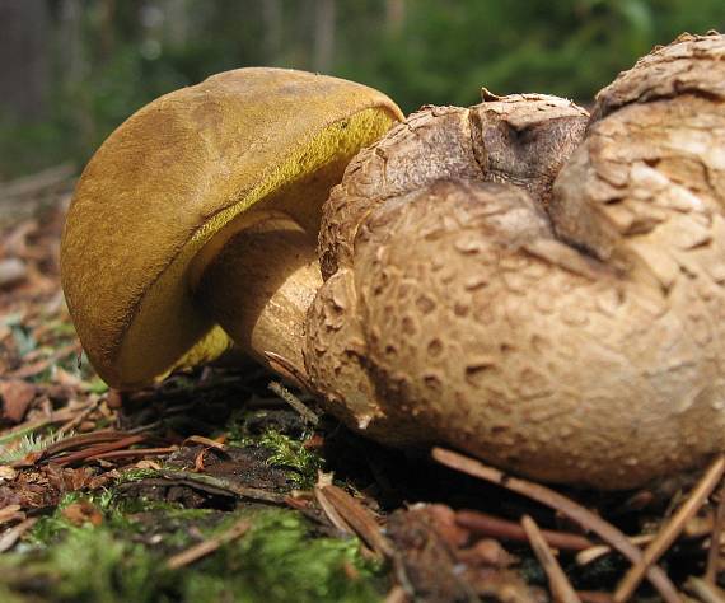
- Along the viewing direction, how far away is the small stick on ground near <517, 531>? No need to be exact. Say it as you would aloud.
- eight centimetres
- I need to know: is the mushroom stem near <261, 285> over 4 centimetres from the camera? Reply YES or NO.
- YES
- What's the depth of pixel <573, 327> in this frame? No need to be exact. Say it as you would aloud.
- eight centimetres
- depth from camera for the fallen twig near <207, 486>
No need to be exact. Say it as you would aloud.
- nine centimetres
